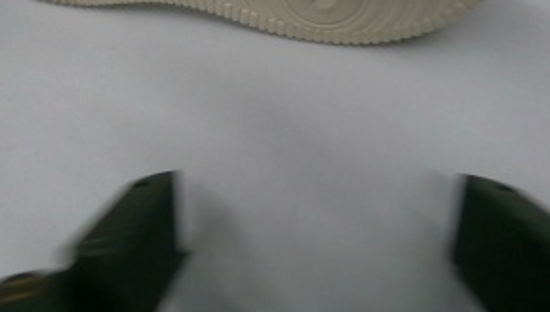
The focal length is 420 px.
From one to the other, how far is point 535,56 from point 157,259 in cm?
13.1

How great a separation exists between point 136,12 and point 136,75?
0.086 ft

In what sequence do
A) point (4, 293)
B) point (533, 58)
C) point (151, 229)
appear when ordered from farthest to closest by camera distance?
1. point (533, 58)
2. point (151, 229)
3. point (4, 293)

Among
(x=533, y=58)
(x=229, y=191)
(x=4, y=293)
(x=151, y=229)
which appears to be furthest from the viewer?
(x=533, y=58)

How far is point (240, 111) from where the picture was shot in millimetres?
123

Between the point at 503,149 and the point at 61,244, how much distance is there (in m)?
0.124

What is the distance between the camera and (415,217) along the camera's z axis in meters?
0.109

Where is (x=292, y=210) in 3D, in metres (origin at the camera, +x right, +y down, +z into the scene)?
(0.005, 0.014, 0.110)

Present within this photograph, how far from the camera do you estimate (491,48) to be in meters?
0.134

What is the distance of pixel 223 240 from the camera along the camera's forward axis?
4.18 inches

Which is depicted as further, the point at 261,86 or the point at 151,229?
the point at 261,86

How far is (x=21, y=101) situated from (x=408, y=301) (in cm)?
12.3

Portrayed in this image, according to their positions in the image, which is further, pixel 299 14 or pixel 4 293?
pixel 299 14

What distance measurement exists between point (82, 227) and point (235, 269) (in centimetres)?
4.2

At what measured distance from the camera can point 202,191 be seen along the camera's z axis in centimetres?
11.2

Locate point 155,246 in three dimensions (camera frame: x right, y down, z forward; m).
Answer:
(-0.021, 0.016, 0.072)

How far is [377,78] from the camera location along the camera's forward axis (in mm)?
128

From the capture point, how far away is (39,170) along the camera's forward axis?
115 mm

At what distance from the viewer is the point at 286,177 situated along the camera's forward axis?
11.4cm

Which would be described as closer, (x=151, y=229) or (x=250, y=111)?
(x=151, y=229)

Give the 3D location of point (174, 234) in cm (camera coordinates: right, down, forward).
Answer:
(-2.0, 1.6, 8.3)

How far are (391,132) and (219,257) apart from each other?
60 millimetres

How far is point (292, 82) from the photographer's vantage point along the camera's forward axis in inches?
5.02
